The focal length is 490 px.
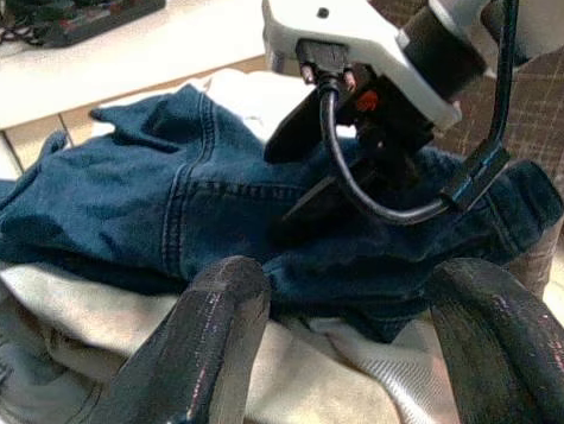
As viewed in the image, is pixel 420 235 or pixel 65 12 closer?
pixel 420 235

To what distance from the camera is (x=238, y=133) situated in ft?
1.07

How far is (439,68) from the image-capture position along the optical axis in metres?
0.22

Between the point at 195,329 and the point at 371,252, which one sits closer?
the point at 195,329

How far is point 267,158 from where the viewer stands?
0.921ft

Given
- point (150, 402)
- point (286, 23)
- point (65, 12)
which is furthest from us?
point (65, 12)

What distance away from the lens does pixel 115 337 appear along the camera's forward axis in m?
0.25

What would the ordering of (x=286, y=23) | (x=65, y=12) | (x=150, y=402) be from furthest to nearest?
(x=65, y=12), (x=286, y=23), (x=150, y=402)

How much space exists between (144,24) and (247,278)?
884 mm

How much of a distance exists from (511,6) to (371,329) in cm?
17.3

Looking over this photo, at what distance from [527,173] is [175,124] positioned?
223mm

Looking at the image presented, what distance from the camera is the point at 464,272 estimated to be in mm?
86

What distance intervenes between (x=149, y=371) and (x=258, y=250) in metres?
0.20

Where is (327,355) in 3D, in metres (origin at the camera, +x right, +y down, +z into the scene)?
(0.025, 0.080, 0.266)

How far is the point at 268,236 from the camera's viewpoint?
27.0cm

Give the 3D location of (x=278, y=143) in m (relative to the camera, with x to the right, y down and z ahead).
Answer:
(-0.002, -0.038, 0.272)

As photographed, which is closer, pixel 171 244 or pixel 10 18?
pixel 171 244

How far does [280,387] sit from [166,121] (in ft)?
0.64

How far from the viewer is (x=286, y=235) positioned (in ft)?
0.87

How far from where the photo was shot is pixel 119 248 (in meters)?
0.26

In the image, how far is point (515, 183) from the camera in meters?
0.25

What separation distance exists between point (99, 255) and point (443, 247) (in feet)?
0.60

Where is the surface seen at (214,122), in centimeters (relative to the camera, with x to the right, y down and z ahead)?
(-4.5, -5.9, 32.8)
